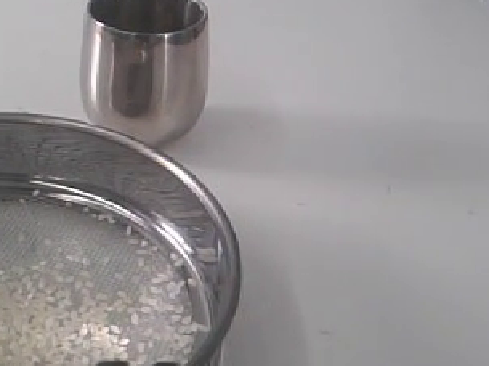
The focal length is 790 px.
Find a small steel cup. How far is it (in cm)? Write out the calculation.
Pixel: (133, 34)
Endpoints: (82, 65), (207, 65)
Apparent span = 207 - 82 = 125 px
Physical span ≈ 7.0 cm
Distance from the camera = focal length * physical span / apparent span = 790 * 7.0 / 125 = 44.2 cm
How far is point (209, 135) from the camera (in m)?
0.478
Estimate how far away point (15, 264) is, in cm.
37.4
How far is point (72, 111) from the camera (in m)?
0.493
